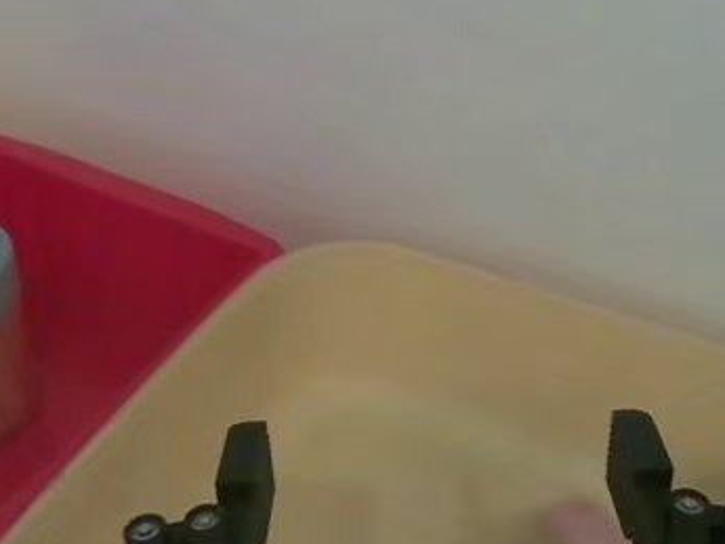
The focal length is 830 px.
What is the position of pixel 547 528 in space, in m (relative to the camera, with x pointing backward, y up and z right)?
(-0.319, -0.100, 0.072)

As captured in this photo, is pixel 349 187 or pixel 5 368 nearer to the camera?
pixel 5 368

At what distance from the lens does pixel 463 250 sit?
1.191 feet

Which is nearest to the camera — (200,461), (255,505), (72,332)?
(255,505)

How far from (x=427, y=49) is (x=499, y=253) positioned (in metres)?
0.092

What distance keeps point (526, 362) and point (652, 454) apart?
169 millimetres

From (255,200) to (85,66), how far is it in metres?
0.107

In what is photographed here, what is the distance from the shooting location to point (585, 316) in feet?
1.013

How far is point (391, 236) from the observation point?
0.377 m

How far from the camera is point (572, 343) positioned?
1.033 feet

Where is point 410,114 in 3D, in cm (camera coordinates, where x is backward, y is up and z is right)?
(-34.2, 6.6, 2.0)

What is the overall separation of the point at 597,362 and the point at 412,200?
107 mm

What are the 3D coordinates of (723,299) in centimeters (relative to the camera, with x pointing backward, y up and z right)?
(-32.0, -1.1, 14.3)

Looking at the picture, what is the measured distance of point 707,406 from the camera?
12.02 inches

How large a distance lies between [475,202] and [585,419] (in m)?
0.100

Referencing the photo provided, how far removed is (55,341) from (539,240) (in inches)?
8.32

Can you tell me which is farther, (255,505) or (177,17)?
(177,17)

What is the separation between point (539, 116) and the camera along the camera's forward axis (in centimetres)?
31.6

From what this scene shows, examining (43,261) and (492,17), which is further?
(43,261)

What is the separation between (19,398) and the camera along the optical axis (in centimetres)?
31.6

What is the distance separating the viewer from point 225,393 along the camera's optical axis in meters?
0.301

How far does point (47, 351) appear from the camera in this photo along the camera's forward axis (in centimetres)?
35.8

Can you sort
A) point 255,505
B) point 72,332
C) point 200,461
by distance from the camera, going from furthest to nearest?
point 72,332, point 200,461, point 255,505
